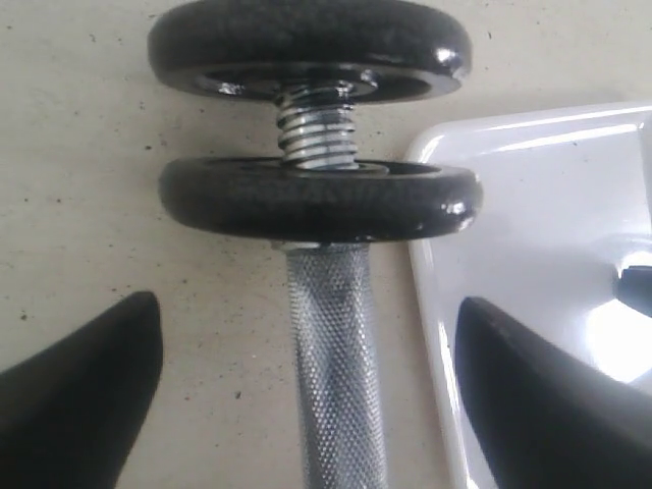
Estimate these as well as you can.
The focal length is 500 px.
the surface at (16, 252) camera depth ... 14.8 centimetres
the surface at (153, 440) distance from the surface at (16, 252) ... 7.3 centimetres
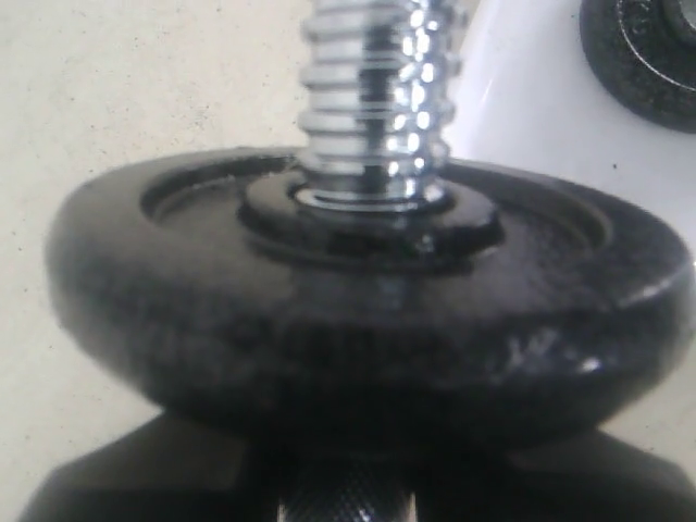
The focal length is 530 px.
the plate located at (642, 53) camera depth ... 20.2 centimetres
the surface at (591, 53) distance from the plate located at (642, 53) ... 1.8 centimetres
